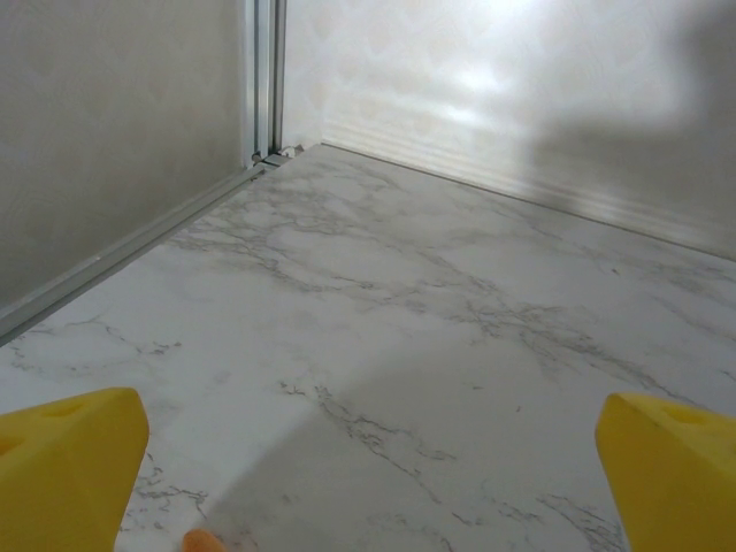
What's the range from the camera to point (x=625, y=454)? 8.6 centimeters
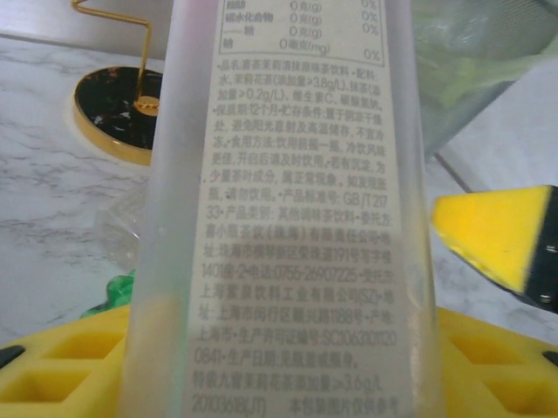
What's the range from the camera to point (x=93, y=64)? 43.0 centimeters
